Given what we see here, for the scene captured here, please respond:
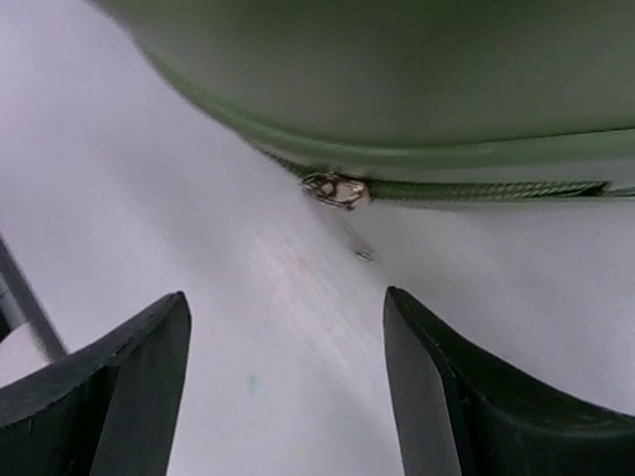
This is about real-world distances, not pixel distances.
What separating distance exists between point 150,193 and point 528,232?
173 millimetres

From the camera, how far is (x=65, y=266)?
29.6 cm

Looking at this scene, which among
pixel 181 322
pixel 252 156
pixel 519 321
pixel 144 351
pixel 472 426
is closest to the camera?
pixel 472 426

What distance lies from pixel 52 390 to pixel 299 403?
17.2 centimetres

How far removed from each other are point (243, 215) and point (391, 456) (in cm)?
12.0

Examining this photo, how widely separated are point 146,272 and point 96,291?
31 millimetres

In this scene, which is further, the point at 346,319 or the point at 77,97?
the point at 77,97

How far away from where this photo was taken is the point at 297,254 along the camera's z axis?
253 mm

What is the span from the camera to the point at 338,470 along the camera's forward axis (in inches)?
9.37

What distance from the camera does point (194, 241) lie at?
27.1 centimetres

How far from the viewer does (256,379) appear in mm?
254

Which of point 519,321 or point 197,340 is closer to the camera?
point 519,321

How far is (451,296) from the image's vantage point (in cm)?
22.9

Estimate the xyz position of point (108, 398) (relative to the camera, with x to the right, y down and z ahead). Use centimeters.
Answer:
(-3.2, 2.5, 8.9)

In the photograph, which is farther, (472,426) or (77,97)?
(77,97)

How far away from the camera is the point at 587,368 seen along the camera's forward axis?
0.691 ft

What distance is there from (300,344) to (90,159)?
0.485 feet

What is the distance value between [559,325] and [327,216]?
10.1 cm

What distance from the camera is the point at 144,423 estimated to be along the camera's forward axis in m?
0.109

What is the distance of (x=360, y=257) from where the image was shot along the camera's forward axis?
0.797 ft

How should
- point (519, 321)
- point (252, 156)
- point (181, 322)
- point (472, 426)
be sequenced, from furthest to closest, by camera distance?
point (252, 156)
point (519, 321)
point (181, 322)
point (472, 426)

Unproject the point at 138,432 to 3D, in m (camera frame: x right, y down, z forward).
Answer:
(-0.032, 0.035, 0.105)

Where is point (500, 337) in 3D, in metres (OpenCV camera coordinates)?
(0.069, 0.038, 0.222)
